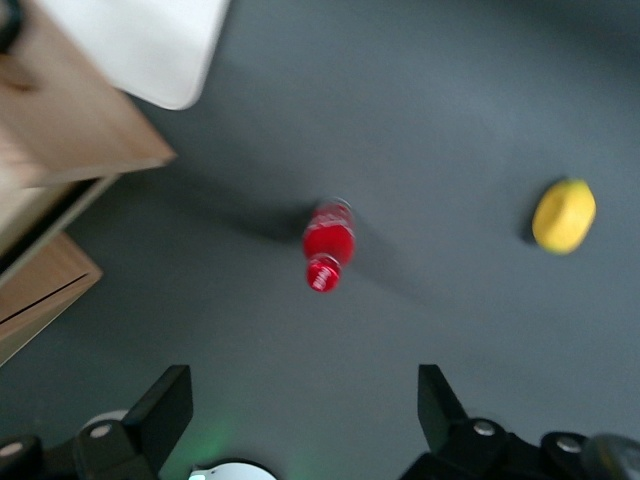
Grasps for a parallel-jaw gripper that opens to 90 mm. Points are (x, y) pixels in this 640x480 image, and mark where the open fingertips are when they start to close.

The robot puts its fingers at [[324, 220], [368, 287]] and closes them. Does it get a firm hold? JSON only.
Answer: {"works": false, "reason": "slips"}

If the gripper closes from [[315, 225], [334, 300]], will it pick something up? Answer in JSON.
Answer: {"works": true}

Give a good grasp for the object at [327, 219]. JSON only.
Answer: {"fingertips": [[284, 262], [364, 248]]}

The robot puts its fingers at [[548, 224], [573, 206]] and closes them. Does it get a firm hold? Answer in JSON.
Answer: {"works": false, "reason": "too_narrow"}

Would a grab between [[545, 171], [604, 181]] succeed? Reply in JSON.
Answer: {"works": false, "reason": "slips"}

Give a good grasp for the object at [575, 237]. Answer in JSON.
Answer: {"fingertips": [[530, 240], [593, 189]]}

